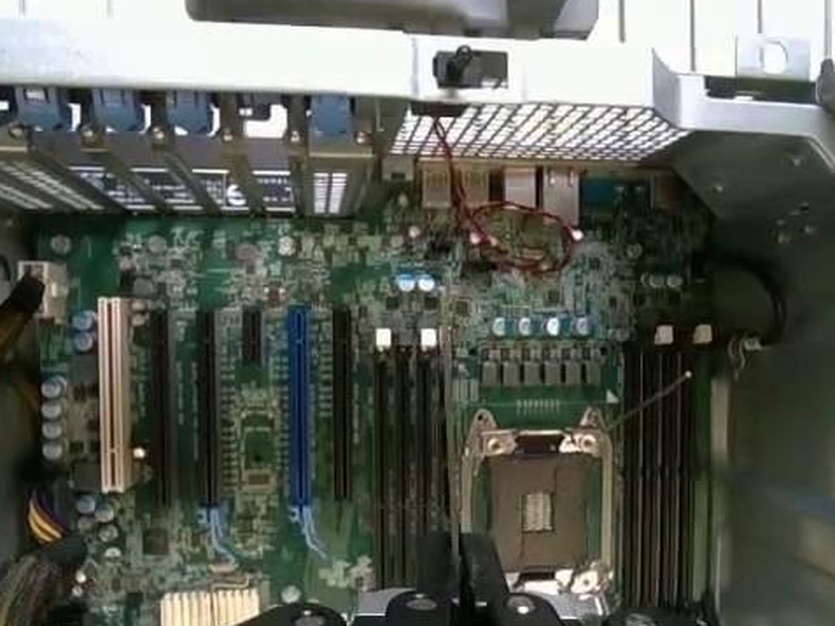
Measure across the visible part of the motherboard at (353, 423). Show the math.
Real span ≈ 28.5 cm
Endpoints: (40, 451), (640, 399)
Span in pixels = √((640 − 40)² + (451 − 399)²) = 602 px
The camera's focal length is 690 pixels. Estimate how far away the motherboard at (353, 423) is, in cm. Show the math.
Depth = focal length × real span / span in pixels = 690 × 28.5 / 602 = 32.7 cm
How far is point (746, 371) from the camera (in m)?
0.330
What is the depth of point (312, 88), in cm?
17.4
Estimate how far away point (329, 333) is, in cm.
32.8
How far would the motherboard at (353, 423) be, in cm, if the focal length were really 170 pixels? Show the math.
Depth = focal length × real span / span in pixels = 170 × 28.5 / 602 = 8.0 cm
